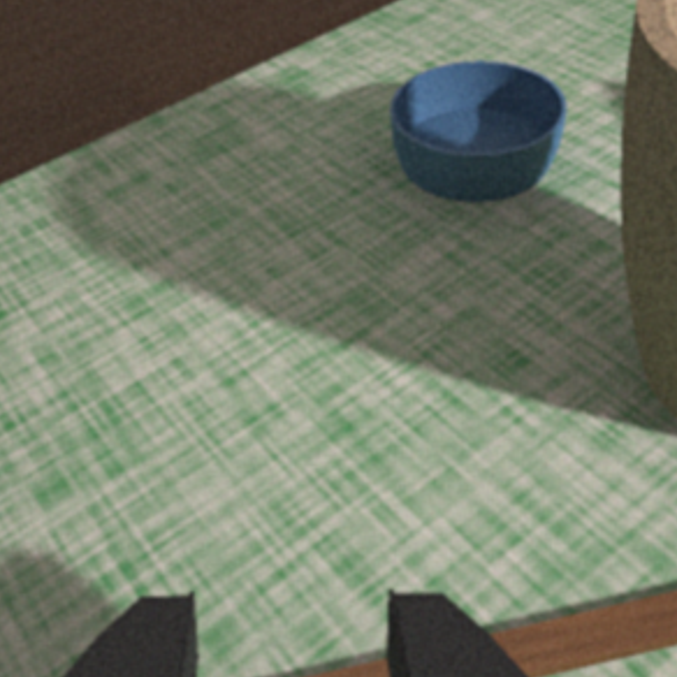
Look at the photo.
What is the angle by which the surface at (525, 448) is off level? 0 deg
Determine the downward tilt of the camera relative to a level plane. 47 deg
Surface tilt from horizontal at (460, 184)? 80 deg
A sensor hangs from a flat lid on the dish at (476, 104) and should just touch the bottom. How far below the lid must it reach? 1.6 cm
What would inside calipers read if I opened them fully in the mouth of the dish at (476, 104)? 5.0 cm
